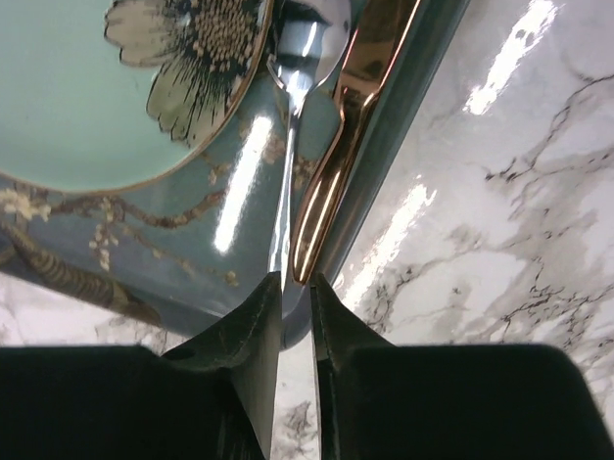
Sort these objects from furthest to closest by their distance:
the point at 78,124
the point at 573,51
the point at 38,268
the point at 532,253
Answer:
1. the point at 38,268
2. the point at 532,253
3. the point at 78,124
4. the point at 573,51

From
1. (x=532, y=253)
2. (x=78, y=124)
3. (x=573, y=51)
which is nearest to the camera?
(x=573, y=51)

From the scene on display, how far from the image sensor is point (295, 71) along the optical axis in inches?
6.45

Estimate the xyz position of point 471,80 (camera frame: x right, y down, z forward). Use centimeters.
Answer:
(7.0, -6.4, 16.2)

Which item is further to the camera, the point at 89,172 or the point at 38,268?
the point at 38,268

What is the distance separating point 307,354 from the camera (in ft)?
0.854

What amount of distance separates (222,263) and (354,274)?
0.251 feet

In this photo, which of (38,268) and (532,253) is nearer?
(532,253)

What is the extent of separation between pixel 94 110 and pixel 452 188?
173mm

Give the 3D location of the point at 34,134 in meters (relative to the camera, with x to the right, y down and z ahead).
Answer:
(-0.127, -0.045, 0.179)

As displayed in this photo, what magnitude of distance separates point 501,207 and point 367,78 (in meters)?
0.092

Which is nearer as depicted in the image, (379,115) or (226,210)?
(379,115)

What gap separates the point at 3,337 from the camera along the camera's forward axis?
299mm

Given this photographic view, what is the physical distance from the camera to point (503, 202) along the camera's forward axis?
187 millimetres

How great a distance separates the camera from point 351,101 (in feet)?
0.549

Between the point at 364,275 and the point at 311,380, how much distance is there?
10.2 cm

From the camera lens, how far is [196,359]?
0.072 m

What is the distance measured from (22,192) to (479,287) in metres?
0.264

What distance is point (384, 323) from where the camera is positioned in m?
0.237

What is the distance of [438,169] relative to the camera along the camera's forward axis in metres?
0.184

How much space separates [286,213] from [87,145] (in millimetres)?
99

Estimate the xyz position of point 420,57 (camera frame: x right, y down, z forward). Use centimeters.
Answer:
(4.5, -6.8, 15.0)

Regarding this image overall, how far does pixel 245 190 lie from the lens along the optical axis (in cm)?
19.8
